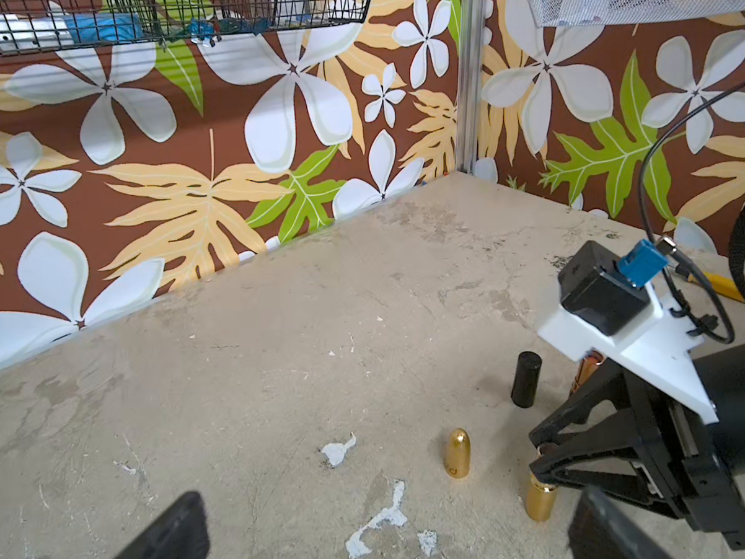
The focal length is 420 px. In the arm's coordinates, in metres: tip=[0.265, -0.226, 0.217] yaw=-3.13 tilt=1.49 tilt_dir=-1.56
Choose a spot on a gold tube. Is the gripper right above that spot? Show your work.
Gold tube: at (458, 437)
Going straight down, the gripper lands: below the picture
Error right in the picture ~ 0.043 m
Error up in the picture ~ 0.154 m
Picture right, in the arm's axes = (cos(yaw), sin(yaw)) = (cos(-3.13), sin(-3.13)) = (-1.000, -0.012)
Picture up, in the arm's axes = (-sin(yaw), cos(yaw)) = (0.012, -1.000)
Move = error right * picture right + error up * picture up = 0.043 * (-1.000, -0.012) + 0.154 * (0.012, -1.000) = (-0.041, -0.155) m
New position = tip + move = (0.265, -0.226) + (-0.041, -0.155) = (0.224, -0.381) m
Distance to move = sqrt((-0.041)**2 + (-0.155)**2) = 0.160 m
Lined up (within 0.02 m)? 0.160 >= 0.02, so no
